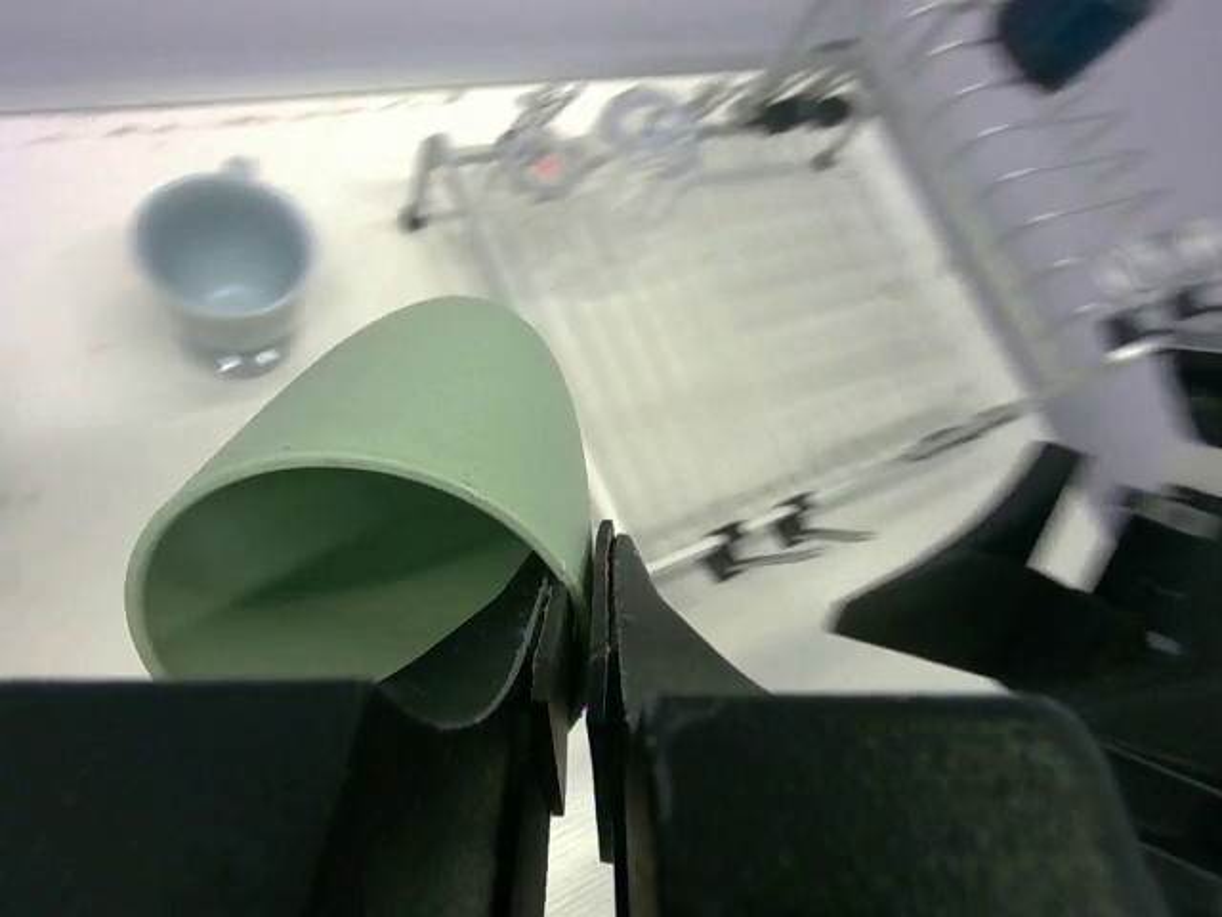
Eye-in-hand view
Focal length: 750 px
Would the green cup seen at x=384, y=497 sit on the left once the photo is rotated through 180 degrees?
No
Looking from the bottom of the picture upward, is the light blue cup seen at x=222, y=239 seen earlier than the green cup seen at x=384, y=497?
No
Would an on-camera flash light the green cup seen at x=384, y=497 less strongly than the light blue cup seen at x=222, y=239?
No
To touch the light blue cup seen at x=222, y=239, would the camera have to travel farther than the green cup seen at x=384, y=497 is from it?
Yes
